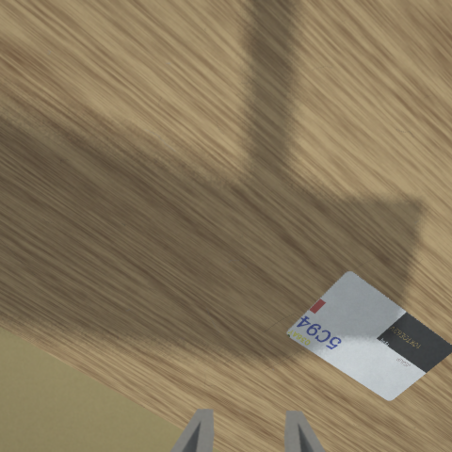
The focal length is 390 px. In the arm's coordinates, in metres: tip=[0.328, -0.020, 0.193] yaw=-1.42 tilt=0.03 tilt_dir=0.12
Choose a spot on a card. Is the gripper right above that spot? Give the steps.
Card: at (369, 337)
Going straight down, the gripper lands at: (252, 263)
Gap right in the picture ≈ 0.069 m
Gap up in the picture ≈ -0.047 m
Picture right, in the arm's axes = (cos(yaw), sin(yaw)) = (cos(-1.42), sin(-1.42)) = (0.150, -0.989)
Picture up, in the arm's axes = (-sin(yaw), cos(yaw)) = (0.989, 0.150)
Move = gap right × picture right + gap up × picture up = 0.069 × (0.150, -0.989) + (-0.047) × (0.989, 0.150) = (-0.036, -0.075) m
Goal = tip + move = (0.328, -0.020) + (-0.036, -0.075) = (0.292, -0.095) m
Distance to move = √((-0.036)² + (-0.075)²) = 0.083 m
Lined up (within 0.02 m)? 0.083 ≥ 0.02, so no
